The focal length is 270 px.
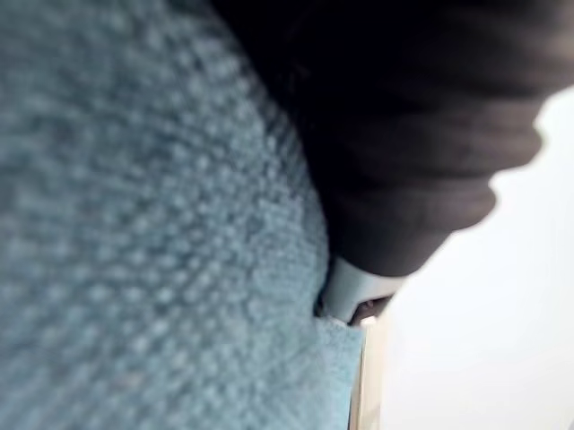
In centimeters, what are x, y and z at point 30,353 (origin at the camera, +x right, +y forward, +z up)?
(-4.4, 4.5, -2.2)

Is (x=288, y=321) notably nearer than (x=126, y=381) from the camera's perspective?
No

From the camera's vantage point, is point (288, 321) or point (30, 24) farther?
point (288, 321)

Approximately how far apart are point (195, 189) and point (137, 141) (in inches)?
0.88

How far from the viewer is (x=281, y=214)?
0.222 feet

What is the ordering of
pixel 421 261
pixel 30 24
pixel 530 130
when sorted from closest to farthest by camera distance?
pixel 30 24, pixel 530 130, pixel 421 261

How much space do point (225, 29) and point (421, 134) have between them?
3.9 centimetres

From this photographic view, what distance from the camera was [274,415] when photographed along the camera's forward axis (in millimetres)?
83

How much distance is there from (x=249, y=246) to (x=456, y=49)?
53mm

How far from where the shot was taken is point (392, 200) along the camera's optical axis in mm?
61

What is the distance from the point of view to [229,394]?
61 mm

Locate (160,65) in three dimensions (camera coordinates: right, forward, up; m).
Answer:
(-0.020, 0.040, 0.024)

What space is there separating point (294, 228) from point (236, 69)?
40 millimetres

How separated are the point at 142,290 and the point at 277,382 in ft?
0.162

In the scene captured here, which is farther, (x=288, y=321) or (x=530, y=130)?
(x=288, y=321)

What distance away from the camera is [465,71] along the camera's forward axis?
0.044m

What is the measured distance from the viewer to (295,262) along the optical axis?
7.9 cm

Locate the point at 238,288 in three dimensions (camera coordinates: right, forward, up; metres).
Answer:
(-0.013, 0.062, -0.015)

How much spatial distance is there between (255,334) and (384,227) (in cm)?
4.2

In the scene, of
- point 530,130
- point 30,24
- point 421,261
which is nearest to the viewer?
point 30,24

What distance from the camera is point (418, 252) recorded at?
73 millimetres

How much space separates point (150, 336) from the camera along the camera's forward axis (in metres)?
0.063

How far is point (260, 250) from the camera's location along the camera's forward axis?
0.066 metres
